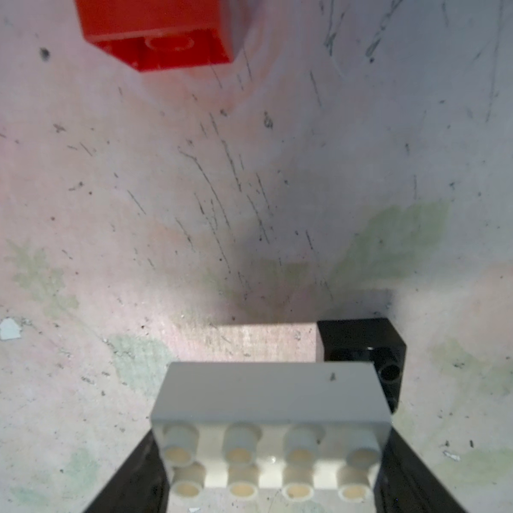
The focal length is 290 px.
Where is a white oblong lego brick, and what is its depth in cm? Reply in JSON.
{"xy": [178, 449], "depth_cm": 7.1}
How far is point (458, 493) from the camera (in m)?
0.168
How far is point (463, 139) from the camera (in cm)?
10.4
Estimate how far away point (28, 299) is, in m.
0.126
